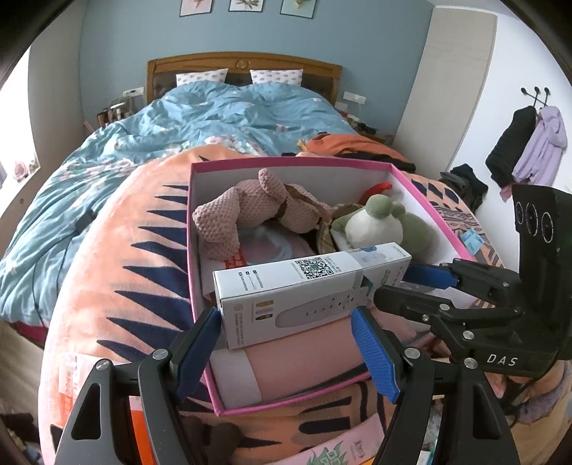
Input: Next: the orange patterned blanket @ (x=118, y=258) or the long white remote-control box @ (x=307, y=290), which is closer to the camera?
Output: The long white remote-control box
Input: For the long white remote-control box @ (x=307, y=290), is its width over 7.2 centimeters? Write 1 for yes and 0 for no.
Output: 0
